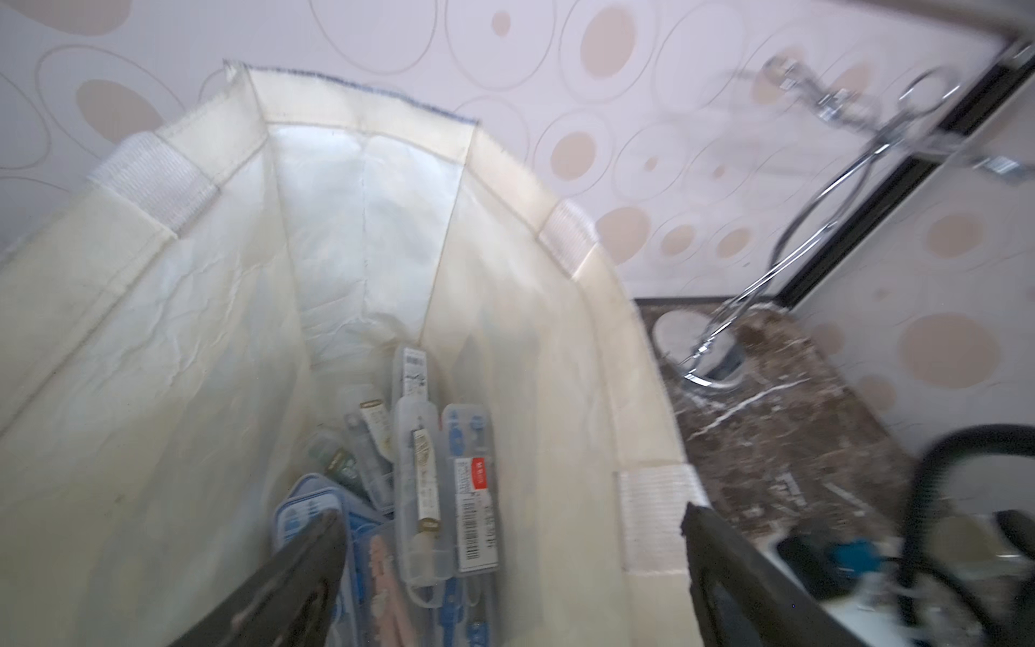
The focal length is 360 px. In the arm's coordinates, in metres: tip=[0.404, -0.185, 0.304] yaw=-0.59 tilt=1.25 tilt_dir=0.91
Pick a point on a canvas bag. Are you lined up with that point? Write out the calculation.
Canvas bag: at (318, 223)
Where the gripper would land, going straight down: (451, 634)
Offset right in the picture: about -0.141 m
Offset up in the picture: about 0.222 m
Picture right, in the arm's axes = (cos(yaw), sin(yaw)) = (cos(-0.59), sin(-0.59)) = (0.831, -0.556)
Picture up, in the arm's axes = (-sin(yaw), cos(yaw)) = (0.556, 0.831)
Move = offset right * picture right + offset up * picture up = -0.141 * (0.831, -0.556) + 0.222 * (0.556, 0.831) = (0.006, 0.263) m
Target = tip + move = (0.404, -0.185) + (0.006, 0.263) = (0.410, 0.078) m
Length of the move = sqrt(0.006^2 + 0.263^2) = 0.263 m
Lined up (within 0.02 m)? 0.263 >= 0.02, so no
